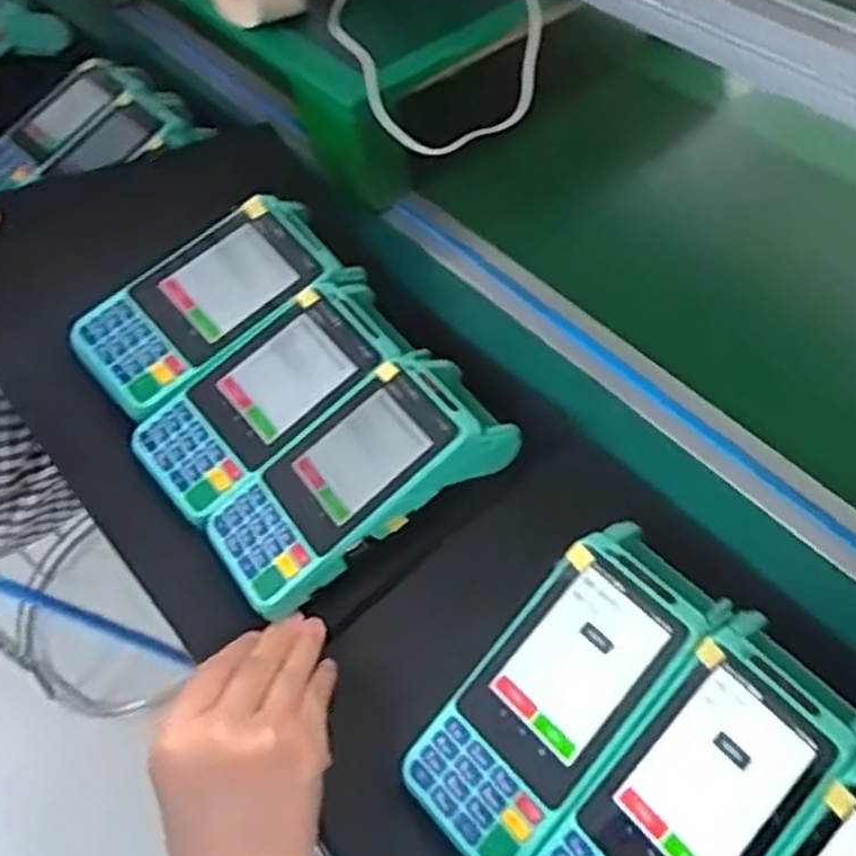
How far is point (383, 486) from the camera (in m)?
0.447
